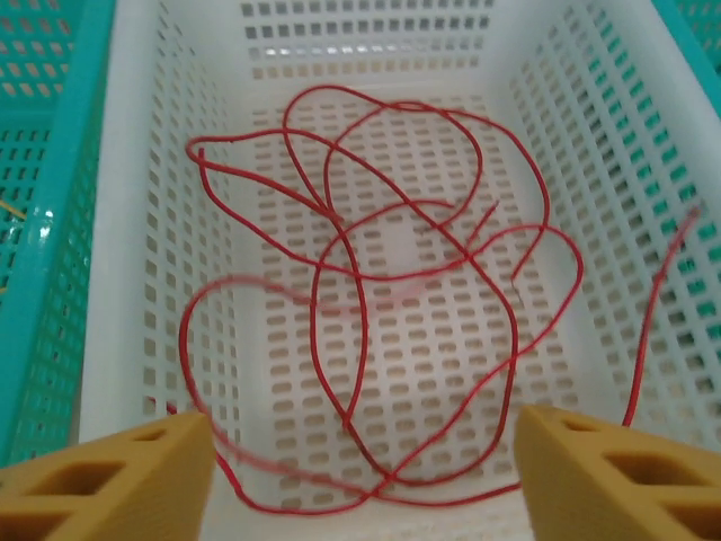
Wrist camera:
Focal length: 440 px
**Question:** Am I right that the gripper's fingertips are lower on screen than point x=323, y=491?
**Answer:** No

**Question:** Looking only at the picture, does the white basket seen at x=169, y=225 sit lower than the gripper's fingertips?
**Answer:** No

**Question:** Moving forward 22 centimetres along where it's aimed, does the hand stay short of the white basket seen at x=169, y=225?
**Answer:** No

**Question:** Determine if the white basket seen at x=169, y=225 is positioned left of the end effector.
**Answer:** Yes

